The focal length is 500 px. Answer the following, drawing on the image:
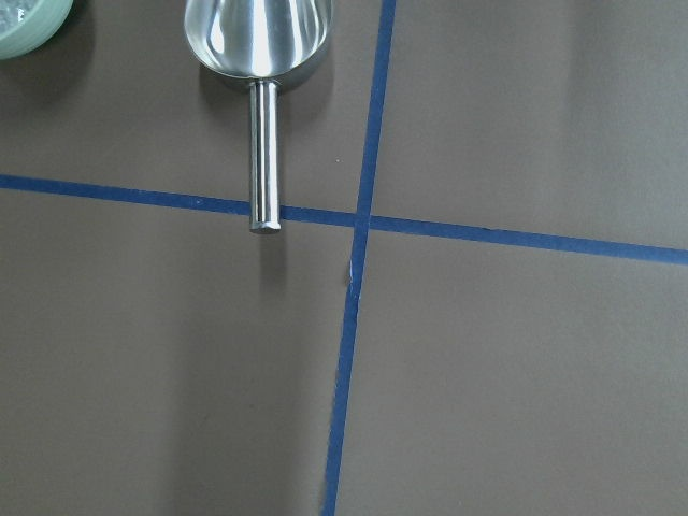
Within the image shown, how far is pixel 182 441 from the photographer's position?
34.9 centimetres

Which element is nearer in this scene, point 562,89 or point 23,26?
point 23,26

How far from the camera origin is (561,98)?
0.349 m

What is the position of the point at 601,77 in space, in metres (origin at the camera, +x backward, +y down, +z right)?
(-0.349, -0.126, 0.180)

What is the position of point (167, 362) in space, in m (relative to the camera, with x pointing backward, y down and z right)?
(-0.351, 0.075, -0.126)

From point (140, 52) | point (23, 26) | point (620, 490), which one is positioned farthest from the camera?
point (140, 52)

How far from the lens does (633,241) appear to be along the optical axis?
1.128ft

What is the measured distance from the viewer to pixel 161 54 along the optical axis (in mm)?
361

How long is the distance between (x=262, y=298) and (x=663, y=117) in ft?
1.011

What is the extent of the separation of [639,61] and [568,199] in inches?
4.34

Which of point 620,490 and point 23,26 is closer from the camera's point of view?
point 23,26

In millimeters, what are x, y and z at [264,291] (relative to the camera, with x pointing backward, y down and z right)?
(-351, 25, -57)

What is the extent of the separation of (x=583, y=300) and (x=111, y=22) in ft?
1.288

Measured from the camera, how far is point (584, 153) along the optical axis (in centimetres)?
34.7

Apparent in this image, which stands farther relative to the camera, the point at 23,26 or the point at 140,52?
the point at 140,52

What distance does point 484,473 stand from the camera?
34.0 cm

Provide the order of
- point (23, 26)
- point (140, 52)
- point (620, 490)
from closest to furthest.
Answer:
point (23, 26) → point (620, 490) → point (140, 52)

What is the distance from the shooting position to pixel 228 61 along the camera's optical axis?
332mm

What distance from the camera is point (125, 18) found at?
1.191 ft

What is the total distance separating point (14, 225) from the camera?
35.9cm

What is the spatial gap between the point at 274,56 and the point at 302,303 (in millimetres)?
169

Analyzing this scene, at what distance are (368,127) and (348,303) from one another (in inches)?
4.95
